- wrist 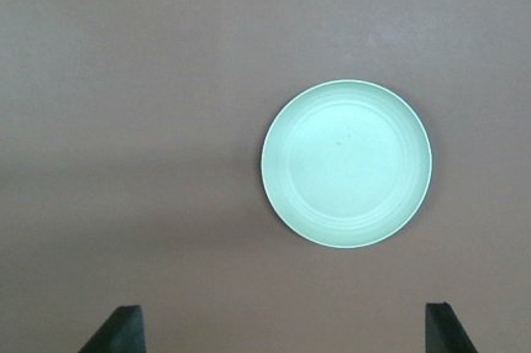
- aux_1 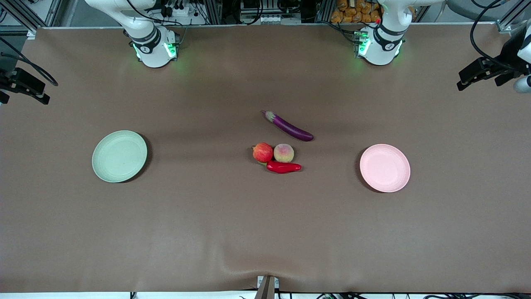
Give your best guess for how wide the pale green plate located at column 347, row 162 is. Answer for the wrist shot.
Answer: I'd say 22.5 cm.
